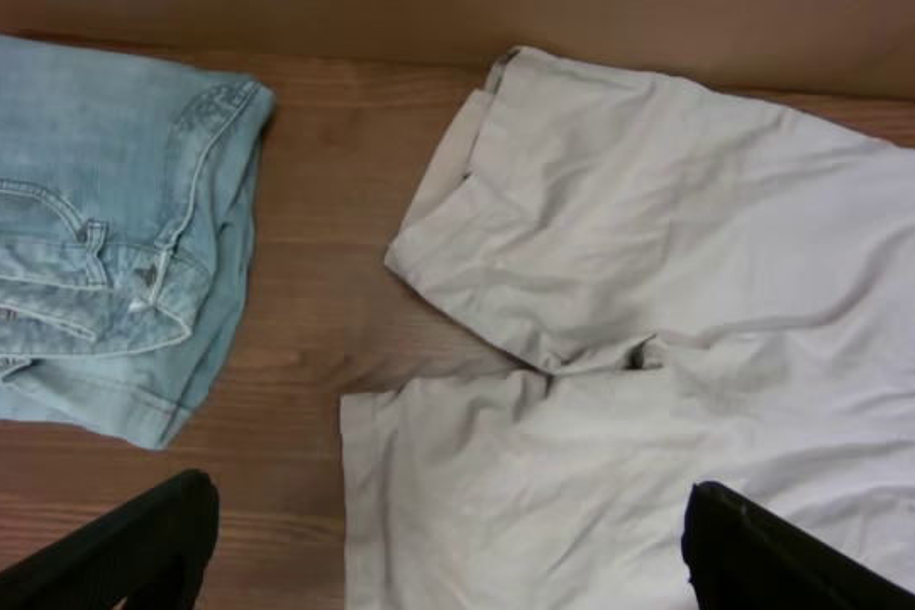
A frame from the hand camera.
Q1. Is the fingertip distance to the whole shorts located at 720,260 shorter than 9 inches?
A1. nope

Q2. Current distance from fingertips to the denim located at 82,219 in inches? Roughly is fine. Number only.
A2. 17

